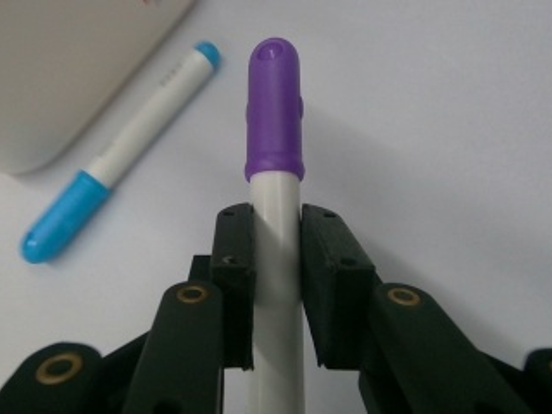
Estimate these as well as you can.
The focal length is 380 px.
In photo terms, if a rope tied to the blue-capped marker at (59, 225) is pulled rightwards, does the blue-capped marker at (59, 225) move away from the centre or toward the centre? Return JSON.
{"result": "toward the centre"}
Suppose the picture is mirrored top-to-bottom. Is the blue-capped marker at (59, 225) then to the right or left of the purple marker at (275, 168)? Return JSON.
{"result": "left"}
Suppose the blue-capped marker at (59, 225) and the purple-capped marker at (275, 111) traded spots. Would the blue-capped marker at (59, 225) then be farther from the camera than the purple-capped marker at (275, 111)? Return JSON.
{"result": "no"}
